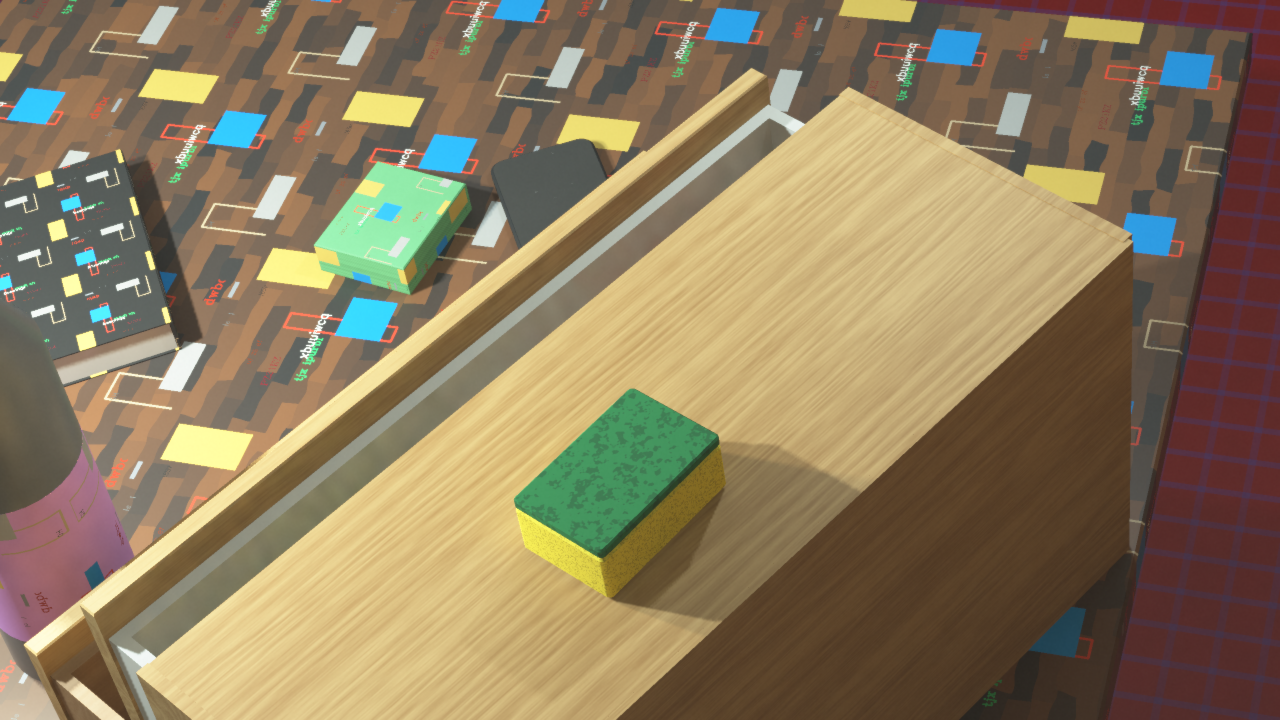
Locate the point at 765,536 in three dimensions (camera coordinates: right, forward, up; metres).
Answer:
(0.059, 1.252, -0.083)

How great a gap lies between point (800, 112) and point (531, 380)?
0.54 meters

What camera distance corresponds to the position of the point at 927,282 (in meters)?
1.35

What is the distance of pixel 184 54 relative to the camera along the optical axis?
6.387 ft

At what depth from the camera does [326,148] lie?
6.090ft

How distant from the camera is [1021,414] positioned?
134.9cm

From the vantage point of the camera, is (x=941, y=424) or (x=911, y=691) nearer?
(x=941, y=424)

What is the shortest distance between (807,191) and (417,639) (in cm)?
33.7

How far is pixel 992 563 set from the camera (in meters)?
1.41

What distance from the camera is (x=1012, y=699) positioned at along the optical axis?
1.47 meters

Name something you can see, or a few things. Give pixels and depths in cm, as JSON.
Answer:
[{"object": "sponge", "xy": [620, 492], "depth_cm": 123.3}]

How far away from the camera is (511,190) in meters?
1.79

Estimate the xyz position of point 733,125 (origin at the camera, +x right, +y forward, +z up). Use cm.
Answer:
(5.2, 148.7, 13.0)

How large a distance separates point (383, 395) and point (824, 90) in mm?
569

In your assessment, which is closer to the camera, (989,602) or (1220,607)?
(989,602)

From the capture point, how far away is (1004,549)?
1.41 metres

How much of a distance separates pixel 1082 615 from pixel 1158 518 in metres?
1.17
